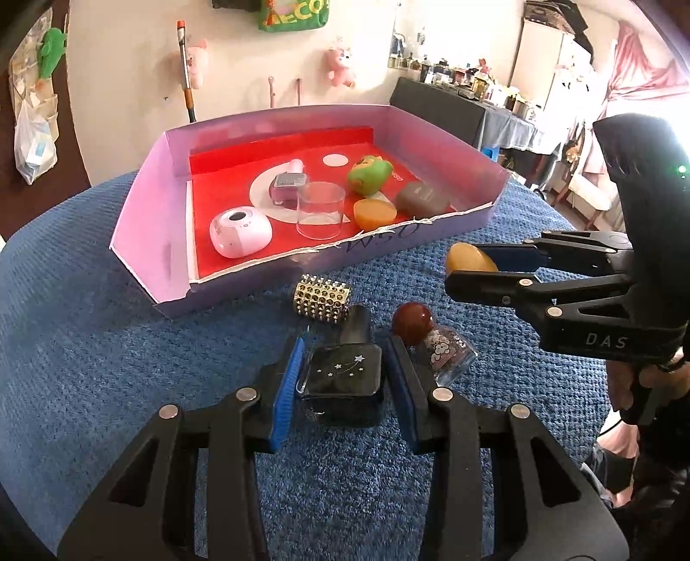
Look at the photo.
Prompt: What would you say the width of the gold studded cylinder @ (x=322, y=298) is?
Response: 3 centimetres

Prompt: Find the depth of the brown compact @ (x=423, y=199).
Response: 24 centimetres

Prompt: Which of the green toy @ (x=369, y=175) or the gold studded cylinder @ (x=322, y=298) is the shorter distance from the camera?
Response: the gold studded cylinder

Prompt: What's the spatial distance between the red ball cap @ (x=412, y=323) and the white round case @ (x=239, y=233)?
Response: 13 centimetres

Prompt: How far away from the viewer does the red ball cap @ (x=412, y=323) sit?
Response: 14 centimetres

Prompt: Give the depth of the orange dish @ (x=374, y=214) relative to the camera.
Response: 21 centimetres

